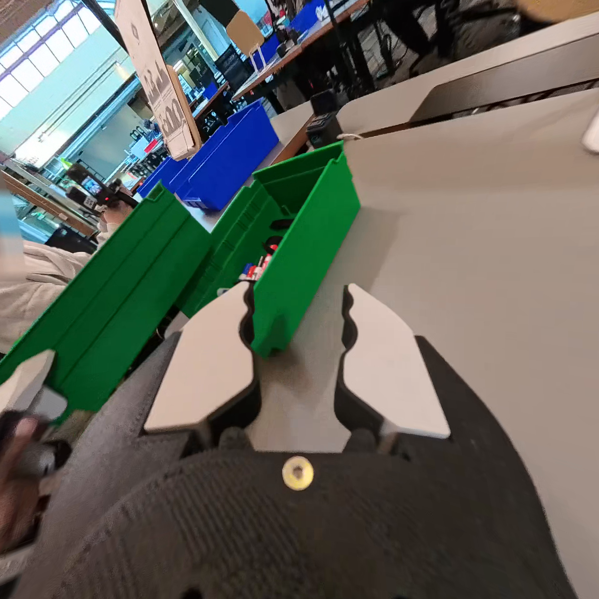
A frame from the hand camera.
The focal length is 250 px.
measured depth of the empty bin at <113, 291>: 0.29 m
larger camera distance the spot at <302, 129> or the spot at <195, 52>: the spot at <195, 52>
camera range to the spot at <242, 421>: 0.07 m
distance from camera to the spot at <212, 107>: 3.71 m
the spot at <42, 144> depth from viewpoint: 4.74 m
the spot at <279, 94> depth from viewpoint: 2.52 m
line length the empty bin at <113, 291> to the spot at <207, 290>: 0.15 m
